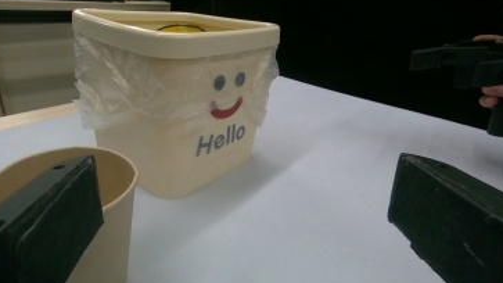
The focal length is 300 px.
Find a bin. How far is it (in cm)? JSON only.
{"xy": [176, 70], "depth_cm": 21.7}
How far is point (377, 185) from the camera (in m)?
0.33
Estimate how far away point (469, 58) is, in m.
0.35
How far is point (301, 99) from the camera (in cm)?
57.7
